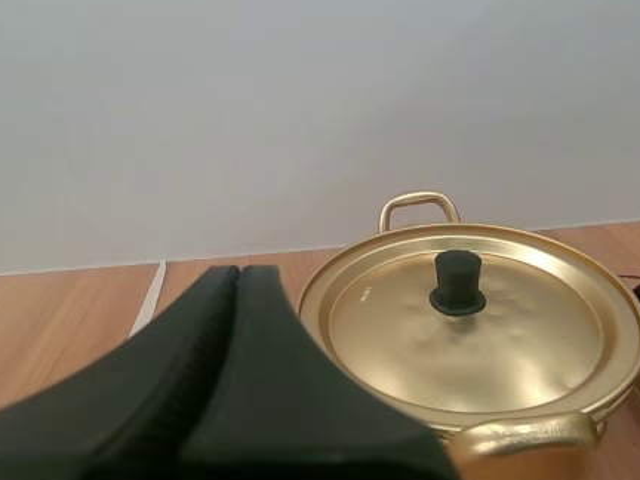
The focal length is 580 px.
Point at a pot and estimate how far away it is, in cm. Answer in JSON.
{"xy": [489, 332], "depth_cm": 27.1}
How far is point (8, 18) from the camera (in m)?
0.448
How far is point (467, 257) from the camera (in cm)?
28.8
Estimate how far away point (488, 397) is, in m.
0.241
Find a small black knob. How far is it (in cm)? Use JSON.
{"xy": [457, 297], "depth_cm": 28.6}
